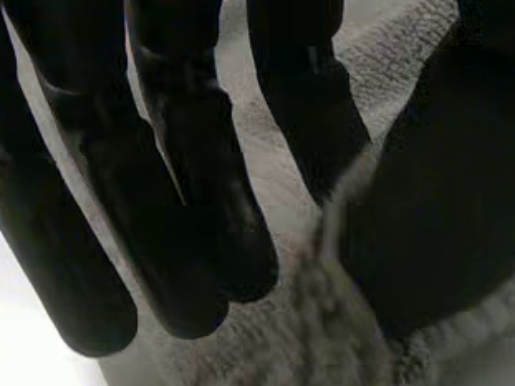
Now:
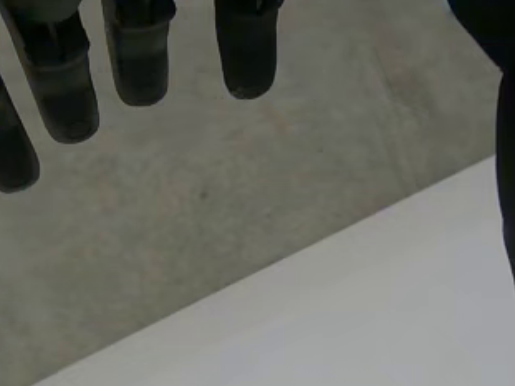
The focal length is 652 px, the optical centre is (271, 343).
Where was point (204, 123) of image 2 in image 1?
out of view
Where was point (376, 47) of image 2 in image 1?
out of view
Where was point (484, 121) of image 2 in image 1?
out of view
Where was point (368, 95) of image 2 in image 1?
out of view
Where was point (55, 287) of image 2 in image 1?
out of view
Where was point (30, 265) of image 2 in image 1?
out of view
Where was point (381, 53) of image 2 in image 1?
out of view
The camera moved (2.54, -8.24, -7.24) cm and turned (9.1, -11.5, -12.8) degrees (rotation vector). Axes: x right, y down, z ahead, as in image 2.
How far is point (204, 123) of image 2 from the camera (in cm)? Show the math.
Match in image 1: out of view, so can't triangulate
Depth: about 65.2 cm
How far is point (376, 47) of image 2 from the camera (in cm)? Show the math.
Match in image 1: out of view, so can't triangulate
Depth: about 65.3 cm
